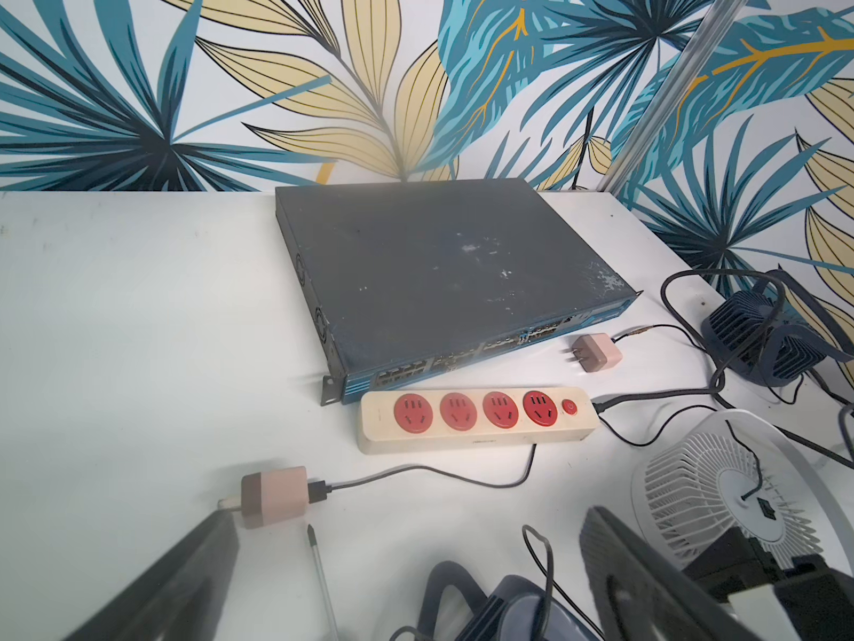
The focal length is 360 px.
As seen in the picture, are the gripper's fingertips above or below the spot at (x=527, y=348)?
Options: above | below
below
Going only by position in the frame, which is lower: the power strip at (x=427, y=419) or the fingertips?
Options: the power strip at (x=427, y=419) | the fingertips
the fingertips
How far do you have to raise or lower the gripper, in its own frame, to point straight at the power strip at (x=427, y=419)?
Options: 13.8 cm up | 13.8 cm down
13.8 cm down
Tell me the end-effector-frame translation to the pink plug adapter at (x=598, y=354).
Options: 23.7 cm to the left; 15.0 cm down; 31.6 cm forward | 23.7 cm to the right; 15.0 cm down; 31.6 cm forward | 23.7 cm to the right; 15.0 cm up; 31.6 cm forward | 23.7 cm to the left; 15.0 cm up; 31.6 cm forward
23.7 cm to the right; 15.0 cm down; 31.6 cm forward
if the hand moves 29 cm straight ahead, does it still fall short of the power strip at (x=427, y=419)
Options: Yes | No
No
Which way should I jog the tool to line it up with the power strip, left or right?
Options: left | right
right
